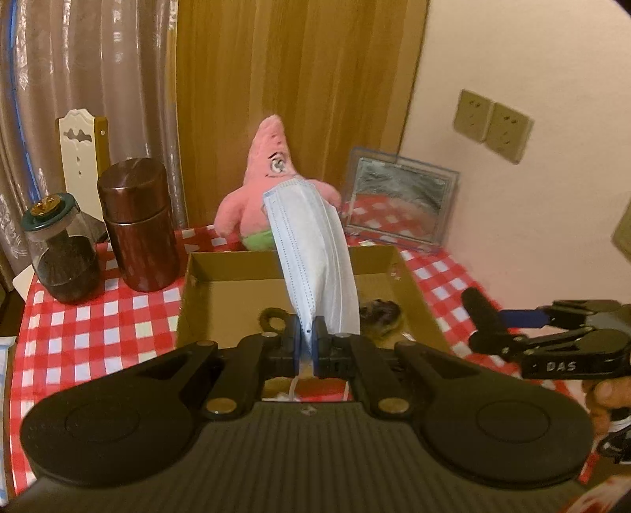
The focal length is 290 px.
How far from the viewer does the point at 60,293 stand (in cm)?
34.5

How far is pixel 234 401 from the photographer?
61 mm

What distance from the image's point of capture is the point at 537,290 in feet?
1.306

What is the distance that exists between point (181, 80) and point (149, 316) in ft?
1.247

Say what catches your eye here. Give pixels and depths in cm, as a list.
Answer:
- open cardboard box (221,292): 44.7 cm
- pale blue face mask (315,252): 14.9 cm
- red checked tablecloth (94,323): 36.1 cm
- pink starfish plush (268,173): 47.3 cm

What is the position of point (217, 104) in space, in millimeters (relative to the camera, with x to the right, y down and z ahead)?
(-155, -249, 445)

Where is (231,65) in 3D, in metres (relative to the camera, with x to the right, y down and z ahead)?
(-0.127, -0.308, 0.410)

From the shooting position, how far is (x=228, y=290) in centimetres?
45.0

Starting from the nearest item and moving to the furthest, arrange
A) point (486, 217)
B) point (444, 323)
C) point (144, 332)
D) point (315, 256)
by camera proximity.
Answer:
point (315, 256)
point (144, 332)
point (444, 323)
point (486, 217)

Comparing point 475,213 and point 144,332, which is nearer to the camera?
point 144,332

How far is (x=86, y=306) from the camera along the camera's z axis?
37.9cm

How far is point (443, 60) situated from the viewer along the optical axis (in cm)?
47.2

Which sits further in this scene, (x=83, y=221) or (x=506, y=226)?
(x=506, y=226)

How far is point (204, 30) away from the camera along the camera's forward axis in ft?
1.150

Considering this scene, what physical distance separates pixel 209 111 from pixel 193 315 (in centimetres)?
33.6

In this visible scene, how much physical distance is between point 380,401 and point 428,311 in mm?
357

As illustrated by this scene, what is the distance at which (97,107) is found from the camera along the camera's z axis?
3.042 ft

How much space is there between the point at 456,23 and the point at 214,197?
620mm
